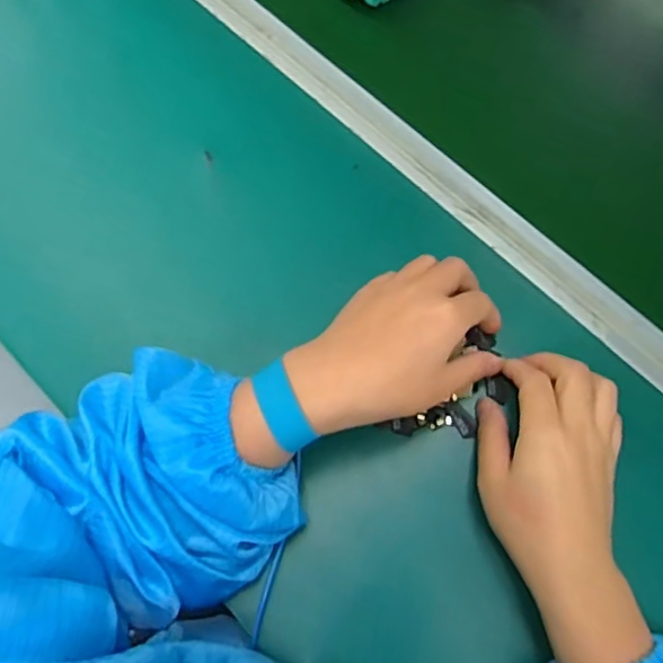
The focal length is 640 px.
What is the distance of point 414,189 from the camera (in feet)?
1.600

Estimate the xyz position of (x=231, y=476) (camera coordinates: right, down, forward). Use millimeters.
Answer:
(-53, 78, 356)

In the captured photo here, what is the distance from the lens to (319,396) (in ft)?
1.167

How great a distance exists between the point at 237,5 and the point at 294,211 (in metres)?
0.204

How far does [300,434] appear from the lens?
35.6 centimetres

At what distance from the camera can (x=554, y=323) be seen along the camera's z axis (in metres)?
0.456

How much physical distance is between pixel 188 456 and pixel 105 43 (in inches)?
14.59

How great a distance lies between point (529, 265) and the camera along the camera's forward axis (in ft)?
1.526

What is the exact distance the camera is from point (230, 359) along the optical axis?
45.6 cm

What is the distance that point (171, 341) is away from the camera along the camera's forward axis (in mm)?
462

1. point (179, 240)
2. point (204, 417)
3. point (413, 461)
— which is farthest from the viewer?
point (179, 240)

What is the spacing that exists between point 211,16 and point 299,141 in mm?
146

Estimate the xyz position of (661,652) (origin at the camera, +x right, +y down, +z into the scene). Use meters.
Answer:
(0.183, 0.177, 0.354)

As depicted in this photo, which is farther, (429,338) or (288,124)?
(288,124)

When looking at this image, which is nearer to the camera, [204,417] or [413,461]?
[204,417]

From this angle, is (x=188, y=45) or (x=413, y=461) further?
(x=188, y=45)

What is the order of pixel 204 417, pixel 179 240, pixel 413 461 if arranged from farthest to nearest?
pixel 179 240
pixel 413 461
pixel 204 417

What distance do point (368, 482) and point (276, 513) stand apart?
0.089 m

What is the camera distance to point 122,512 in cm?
35.6

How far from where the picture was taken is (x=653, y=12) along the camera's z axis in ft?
1.777

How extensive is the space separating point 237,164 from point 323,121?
0.077m

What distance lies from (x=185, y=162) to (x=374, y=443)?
0.859 feet

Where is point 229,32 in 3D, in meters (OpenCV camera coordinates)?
(-0.086, -0.255, 0.542)
